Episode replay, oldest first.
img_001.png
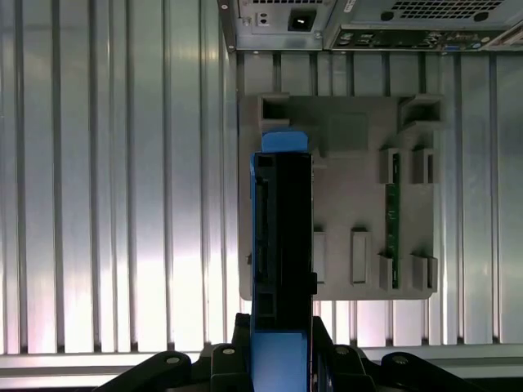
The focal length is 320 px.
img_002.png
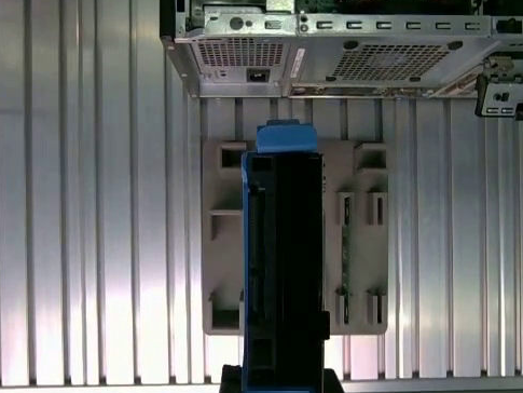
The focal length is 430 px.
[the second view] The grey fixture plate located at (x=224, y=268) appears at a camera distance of 47 cm.
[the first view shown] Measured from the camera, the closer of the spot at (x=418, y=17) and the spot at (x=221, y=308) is the spot at (x=418, y=17).
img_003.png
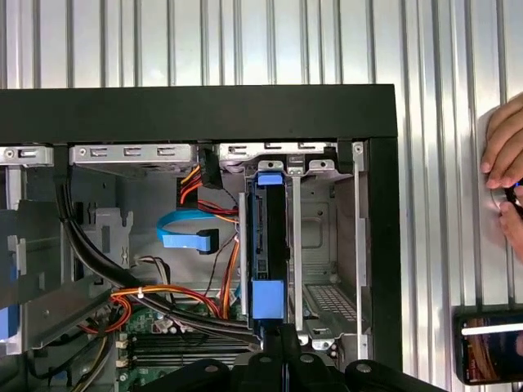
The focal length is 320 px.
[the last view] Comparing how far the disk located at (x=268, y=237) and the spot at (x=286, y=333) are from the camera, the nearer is the spot at (x=286, y=333).
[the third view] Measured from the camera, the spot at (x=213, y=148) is 21 cm away.
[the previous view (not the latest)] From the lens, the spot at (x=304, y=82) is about 43 cm away.
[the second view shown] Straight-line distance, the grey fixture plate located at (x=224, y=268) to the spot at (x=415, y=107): 28 cm.
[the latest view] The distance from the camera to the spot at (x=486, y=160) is 38 cm.
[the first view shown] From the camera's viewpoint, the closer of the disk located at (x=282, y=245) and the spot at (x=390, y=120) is the disk located at (x=282, y=245).
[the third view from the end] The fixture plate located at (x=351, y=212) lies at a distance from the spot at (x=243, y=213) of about 11 cm.
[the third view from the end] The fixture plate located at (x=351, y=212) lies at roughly 34 cm from the camera.
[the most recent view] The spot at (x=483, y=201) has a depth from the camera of 38 cm.
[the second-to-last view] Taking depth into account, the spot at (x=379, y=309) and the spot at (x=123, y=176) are 32 cm apart.
